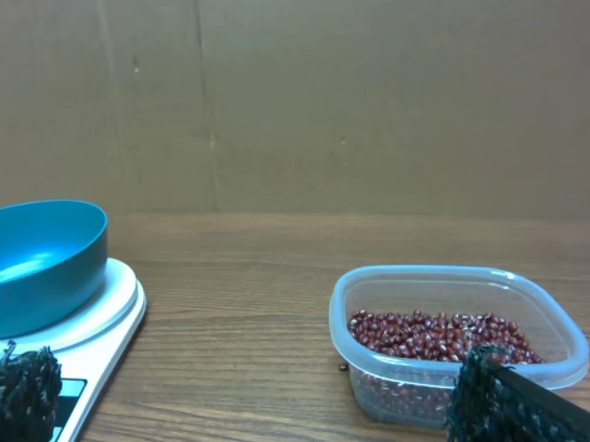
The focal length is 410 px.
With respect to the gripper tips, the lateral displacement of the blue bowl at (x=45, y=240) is 9 inches to the left.
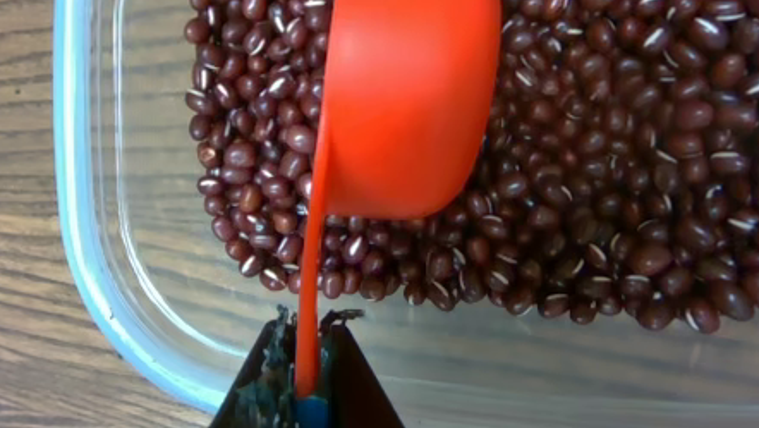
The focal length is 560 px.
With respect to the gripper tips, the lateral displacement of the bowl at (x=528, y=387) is 2 inches to the right.
